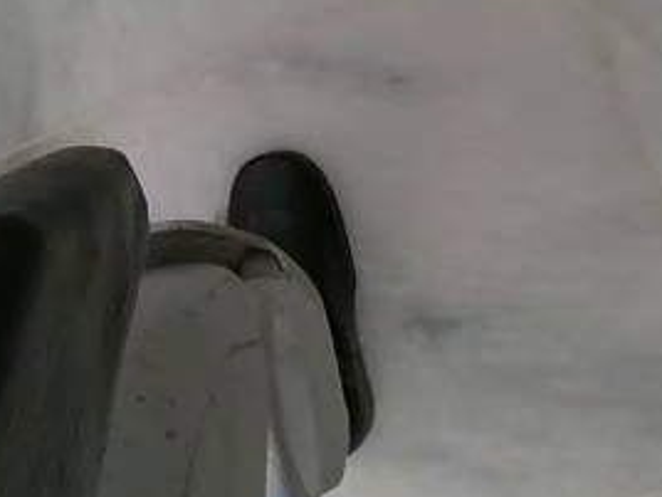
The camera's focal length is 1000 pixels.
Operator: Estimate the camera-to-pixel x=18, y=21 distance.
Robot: Around 62.5 centimeters.
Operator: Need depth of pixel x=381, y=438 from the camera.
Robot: The camera is 65.7 centimeters from pixel x=381, y=438.
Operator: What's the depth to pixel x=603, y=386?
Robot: That's 63.7 centimeters.
